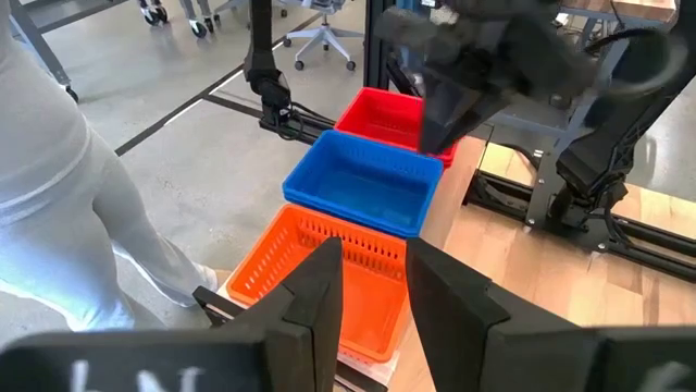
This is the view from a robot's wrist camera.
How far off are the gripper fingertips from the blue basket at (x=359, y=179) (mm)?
348 millimeters
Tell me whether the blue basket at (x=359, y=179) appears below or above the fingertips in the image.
above
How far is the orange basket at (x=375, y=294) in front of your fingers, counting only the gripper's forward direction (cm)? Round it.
20 centimeters
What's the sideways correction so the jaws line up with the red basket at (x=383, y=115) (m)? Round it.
0.04 meters right
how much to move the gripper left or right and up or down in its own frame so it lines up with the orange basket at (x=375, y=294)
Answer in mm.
18 millimeters right; 165 millimeters down
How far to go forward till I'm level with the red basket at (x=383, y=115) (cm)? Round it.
43 centimeters
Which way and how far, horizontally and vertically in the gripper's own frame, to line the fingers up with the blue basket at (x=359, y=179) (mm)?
4 millimeters right; 86 millimeters down
